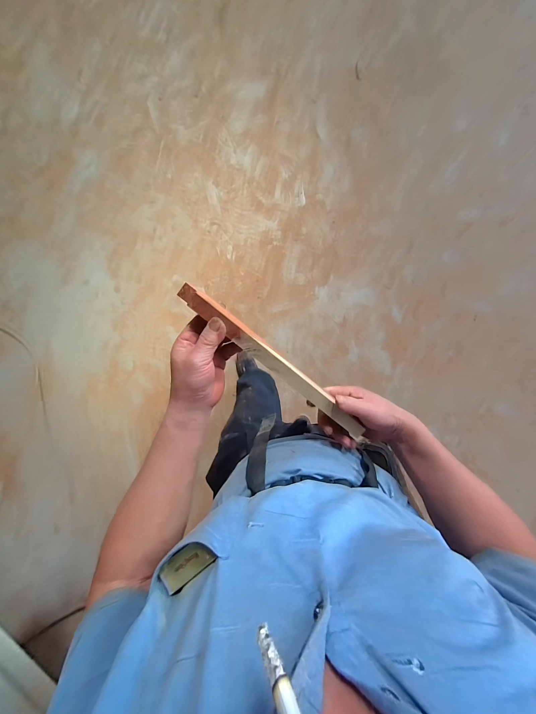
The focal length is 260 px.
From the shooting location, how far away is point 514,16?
1.181 m

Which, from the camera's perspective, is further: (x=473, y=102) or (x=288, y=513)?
(x=473, y=102)

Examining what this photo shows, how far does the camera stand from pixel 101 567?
0.292 metres

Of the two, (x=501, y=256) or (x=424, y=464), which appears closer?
(x=424, y=464)

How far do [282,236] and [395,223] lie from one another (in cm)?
57.0

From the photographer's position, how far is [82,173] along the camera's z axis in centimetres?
134.5

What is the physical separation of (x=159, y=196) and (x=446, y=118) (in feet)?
5.100

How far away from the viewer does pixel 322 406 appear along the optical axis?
0.363 meters

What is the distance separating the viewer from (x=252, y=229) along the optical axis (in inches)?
52.18

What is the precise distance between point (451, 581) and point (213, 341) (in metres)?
0.300

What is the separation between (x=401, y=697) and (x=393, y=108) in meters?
1.898

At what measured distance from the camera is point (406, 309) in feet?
4.193

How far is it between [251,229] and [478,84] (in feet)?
4.321

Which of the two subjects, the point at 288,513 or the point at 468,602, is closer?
the point at 468,602

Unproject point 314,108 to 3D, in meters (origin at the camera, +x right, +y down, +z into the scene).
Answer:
(0.238, -1.268, 1.314)

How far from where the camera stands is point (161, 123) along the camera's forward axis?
1319 mm

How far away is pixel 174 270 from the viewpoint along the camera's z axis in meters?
1.311

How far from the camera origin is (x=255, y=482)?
1.163 feet

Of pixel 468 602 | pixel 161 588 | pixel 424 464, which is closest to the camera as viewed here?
pixel 468 602

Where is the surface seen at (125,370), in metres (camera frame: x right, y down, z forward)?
(-0.747, 0.069, 1.350)

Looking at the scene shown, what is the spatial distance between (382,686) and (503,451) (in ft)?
5.607

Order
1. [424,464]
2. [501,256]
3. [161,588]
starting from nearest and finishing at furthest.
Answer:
[161,588] → [424,464] → [501,256]

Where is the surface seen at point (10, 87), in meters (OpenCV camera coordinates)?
(-1.367, -1.437, 1.373)
